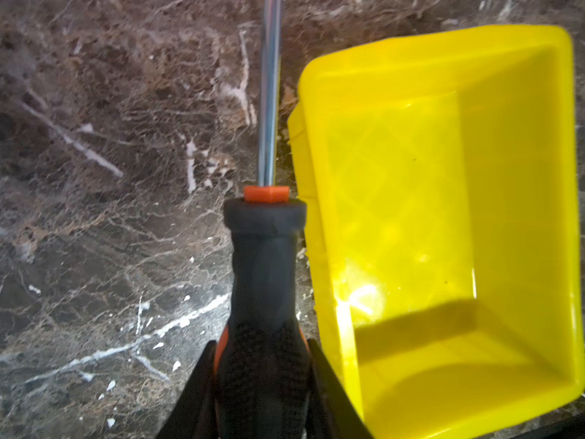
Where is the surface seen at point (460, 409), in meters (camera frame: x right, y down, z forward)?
(0.114, 0.122, 0.187)

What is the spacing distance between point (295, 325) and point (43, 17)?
265 millimetres

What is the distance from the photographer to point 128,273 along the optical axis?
0.19m

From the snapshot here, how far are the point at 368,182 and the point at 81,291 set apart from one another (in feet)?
0.83

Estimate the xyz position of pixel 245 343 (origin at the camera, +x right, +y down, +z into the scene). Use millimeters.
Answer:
(-13, 31, 66)

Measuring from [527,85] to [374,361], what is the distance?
23.0 centimetres

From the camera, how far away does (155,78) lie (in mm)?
180

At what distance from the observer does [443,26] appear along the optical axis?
0.23 metres

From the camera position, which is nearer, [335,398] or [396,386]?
[335,398]

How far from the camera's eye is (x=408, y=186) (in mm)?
235

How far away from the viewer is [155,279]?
0.636 ft

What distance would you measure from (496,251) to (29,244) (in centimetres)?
38.3

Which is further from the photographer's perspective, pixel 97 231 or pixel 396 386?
pixel 396 386

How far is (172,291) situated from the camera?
19.8 centimetres

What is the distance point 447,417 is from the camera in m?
0.18

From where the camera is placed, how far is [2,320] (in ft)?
0.55

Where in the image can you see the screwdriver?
(263, 266)
